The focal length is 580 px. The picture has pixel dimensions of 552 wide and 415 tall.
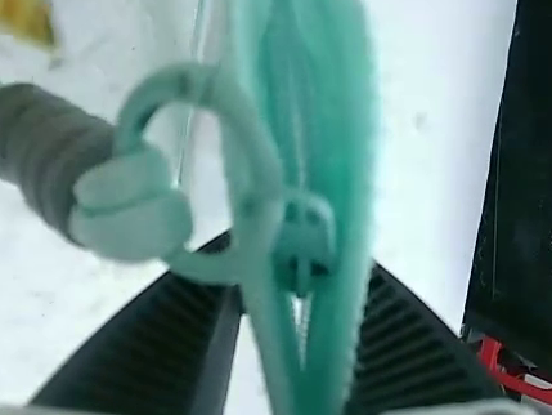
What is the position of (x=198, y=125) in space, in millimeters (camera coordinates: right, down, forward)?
(-39, -41, 295)

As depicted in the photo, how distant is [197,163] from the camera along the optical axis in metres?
0.299

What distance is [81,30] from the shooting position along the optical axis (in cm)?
25.3

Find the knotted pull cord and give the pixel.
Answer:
(45, 160)

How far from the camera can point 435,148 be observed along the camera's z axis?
43.3 cm

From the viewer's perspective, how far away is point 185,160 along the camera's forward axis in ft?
0.967

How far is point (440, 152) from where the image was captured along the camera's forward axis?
43.8cm

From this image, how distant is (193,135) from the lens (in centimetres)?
29.5

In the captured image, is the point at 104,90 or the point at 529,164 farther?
the point at 529,164

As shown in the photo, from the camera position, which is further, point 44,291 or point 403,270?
point 403,270

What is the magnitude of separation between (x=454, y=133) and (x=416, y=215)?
7.5cm

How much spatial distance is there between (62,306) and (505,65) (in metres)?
0.391

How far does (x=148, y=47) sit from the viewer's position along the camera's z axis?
0.898ft

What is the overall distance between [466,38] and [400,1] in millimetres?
85

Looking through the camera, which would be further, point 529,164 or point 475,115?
point 529,164

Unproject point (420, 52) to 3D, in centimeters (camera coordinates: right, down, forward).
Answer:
(10.2, -11.0, 40.1)

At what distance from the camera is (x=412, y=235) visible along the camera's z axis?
0.432 m

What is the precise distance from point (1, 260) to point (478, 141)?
1.190 feet
